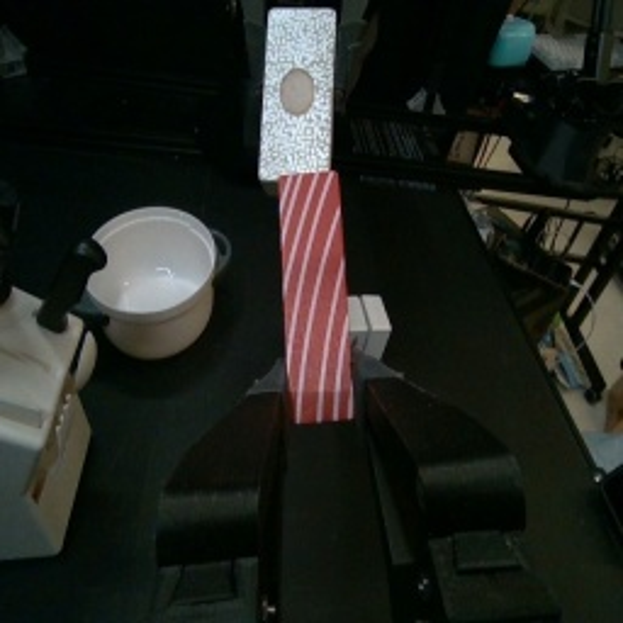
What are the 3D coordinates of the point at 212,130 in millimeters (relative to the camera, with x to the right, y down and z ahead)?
(-148, -205, 562)

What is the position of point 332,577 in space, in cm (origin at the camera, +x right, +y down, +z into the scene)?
(1.4, 14.3, 27.4)

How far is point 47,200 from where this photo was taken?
0.453 m

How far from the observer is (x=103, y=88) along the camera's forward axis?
1.981ft

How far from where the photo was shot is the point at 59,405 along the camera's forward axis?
0.683 ft

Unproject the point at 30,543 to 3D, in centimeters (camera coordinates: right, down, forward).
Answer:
(-18.1, 11.0, 24.2)

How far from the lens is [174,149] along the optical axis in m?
0.539

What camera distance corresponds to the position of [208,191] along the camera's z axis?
20.03 inches

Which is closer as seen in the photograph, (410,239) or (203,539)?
(203,539)

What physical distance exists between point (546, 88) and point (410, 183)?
10.39 inches

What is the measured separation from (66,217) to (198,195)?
0.501ft

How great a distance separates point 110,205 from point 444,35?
1.809 ft

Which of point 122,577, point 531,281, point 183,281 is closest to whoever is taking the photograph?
point 122,577

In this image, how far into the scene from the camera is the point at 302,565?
276mm

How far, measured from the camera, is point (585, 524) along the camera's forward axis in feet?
1.068

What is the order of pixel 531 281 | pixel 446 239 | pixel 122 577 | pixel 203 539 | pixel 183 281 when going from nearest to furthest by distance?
pixel 203 539 → pixel 122 577 → pixel 183 281 → pixel 446 239 → pixel 531 281

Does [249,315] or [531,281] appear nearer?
[249,315]

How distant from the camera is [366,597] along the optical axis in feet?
0.886

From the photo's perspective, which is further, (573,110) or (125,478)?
(573,110)

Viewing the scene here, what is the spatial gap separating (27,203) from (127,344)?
0.244 metres

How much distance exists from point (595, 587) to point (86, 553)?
38.1cm

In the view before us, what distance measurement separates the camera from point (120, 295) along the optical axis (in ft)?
1.215

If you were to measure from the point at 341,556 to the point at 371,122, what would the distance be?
55.3 cm
